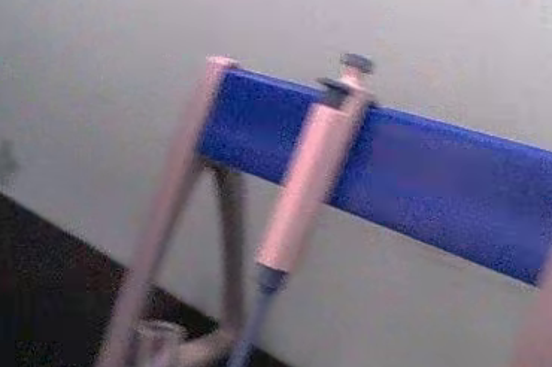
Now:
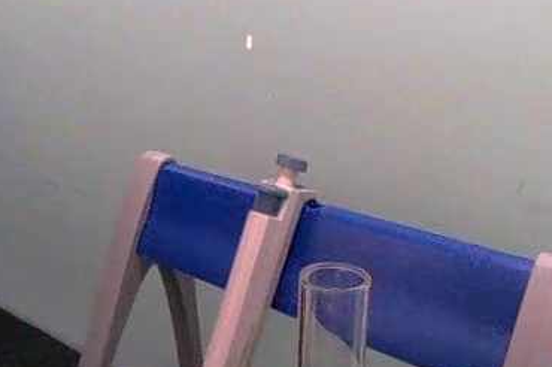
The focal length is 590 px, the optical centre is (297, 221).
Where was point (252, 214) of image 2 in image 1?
[318, 107]
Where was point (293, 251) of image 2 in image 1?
[354, 148]
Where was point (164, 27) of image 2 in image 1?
out of view
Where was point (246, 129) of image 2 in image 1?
[304, 48]
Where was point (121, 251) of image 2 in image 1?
[181, 149]
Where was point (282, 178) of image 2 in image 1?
[347, 76]
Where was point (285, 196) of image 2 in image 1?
[351, 92]
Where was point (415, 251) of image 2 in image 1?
[471, 150]
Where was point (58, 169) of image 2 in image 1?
[114, 86]
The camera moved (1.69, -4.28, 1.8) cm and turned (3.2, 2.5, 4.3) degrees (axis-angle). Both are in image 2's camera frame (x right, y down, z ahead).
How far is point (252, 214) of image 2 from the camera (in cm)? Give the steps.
Match in image 1: (318, 107)
Lens distortion: small
With the camera's turn undone = (318, 107) rotated by (-3.2, -2.5, -4.3) degrees = (285, 141)
Parallax in y = 141 − 214 = -73 px
Pixels from centre = 141 − 221 = -80 px
Depth = (focal length × move down − pixels from centre × move ahead) ÷ parallax = (590 × (-4.28) − (-80) × 1.8) ÷ (-73) = (-2525.2 − (-144)) ÷ (-73) = -2381.2 ÷ (-73) = 32.6 cm
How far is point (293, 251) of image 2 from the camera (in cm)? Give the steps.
Match in image 1: (354, 148)
Lens distortion: small
With the camera's turn undone = (354, 148) rotated by (-3.2, -2.5, -4.3) degrees = (324, 178)
Parallax in y = 178 − 251 = -73 px
Pixels from centre = 178 − 221 = -43 px
Depth = (focal length × move down − pixels from centre × move ahead) ÷ parallax = (590 × (-4.28) − (-43) × 1.8) ÷ (-73) = (-2525.2 − (-77.4)) ÷ (-73) = -2447.8 ÷ (-73) = 33.5 cm
